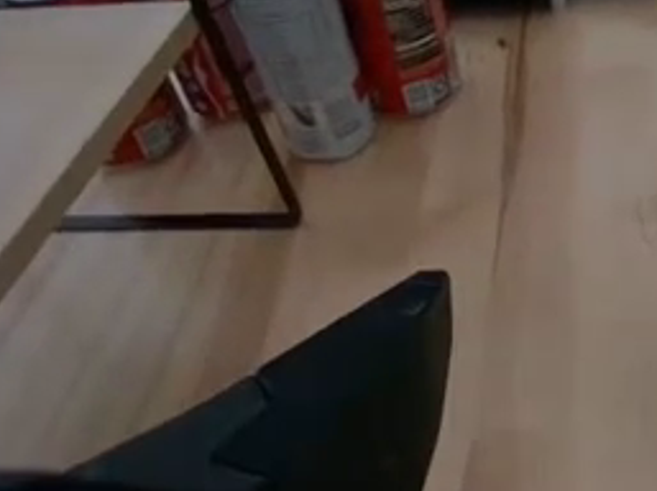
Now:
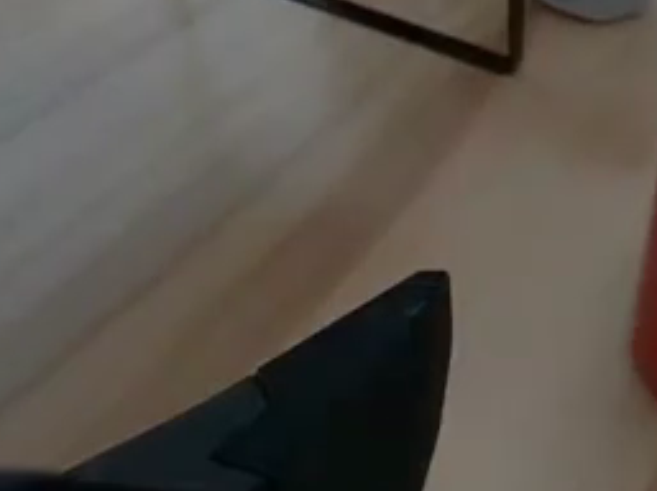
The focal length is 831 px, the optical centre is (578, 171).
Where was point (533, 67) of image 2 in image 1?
[312, 213]
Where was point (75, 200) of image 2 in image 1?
[28, 447]
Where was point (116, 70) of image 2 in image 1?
[5, 342]
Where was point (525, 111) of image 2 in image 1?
[317, 248]
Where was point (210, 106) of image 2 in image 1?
[91, 338]
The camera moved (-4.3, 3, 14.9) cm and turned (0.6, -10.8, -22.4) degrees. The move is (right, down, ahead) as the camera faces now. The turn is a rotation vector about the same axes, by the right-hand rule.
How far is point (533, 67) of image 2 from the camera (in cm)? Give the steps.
In image 1: (312, 213)
Lens distortion: small
Without the rotation = (312, 213) rotated by (-0.6, 10.8, 22.4) degrees = (475, 149)
Shift in y = 149 - 67 = 82 px
Pixels from centre = 149 - 171 = -22 px
Depth = (focal length × move down - pixels from centre × move ahead) / shift = (831 × 3 - (-22) × 14.9) / 82 = (2493 - (-327.8)) / 82 = 2820.8 / 82 = 34.4 cm
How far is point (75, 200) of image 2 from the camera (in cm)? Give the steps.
In image 1: (28, 447)
Lens distortion: too large to triangulate
Estimated depth ≈ 27.3 cm
